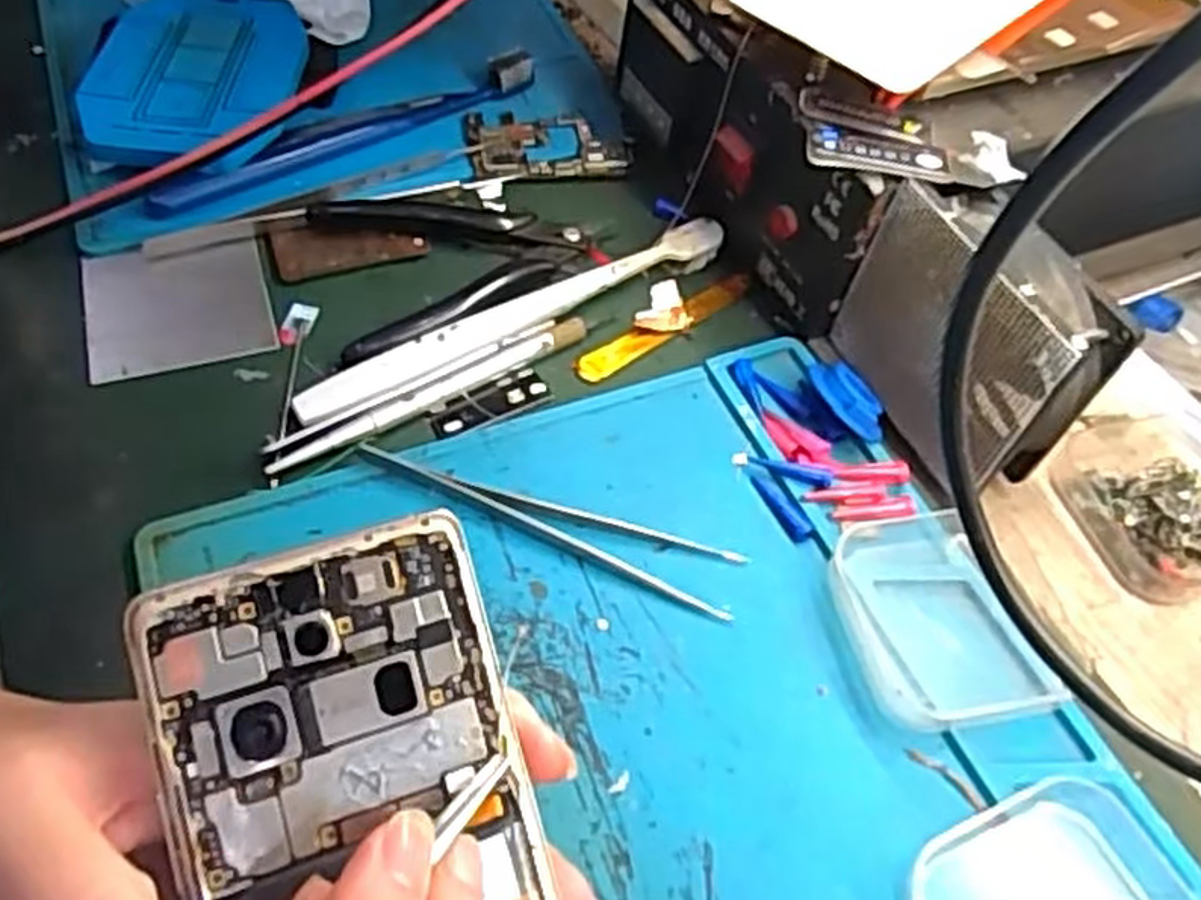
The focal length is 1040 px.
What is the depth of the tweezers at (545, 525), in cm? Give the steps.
Opposite edges: (366, 446), (730, 616)
Real size across the view ~ 13.0 cm
Apparent size = sqrt((730 - 366)**2 + (616 - 446)**2) = 402 px
Distance = focal length * real size / apparent size = 1040 * 13.0 / 402 = 33.6 cm
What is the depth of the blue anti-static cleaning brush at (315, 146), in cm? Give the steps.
Opposite edges: (145, 204), (534, 63)
Real size across the view ~ 18.3 cm
Apparent size = sqrt((534 - 145)**2 + (204 - 63)**2) = 414 px
Distance = focal length * real size / apparent size = 1040 * 18.3 / 414 = 46.0 cm
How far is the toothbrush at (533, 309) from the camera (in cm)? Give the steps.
Opposite edges: (294, 414), (721, 234)
Real size across the view ~ 17.7 cm
Apparent size = sqrt((721 - 294)**2 + (414 - 234)**2) = 463 px
Distance = focal length * real size / apparent size = 1040 * 17.7 / 463 = 39.8 cm
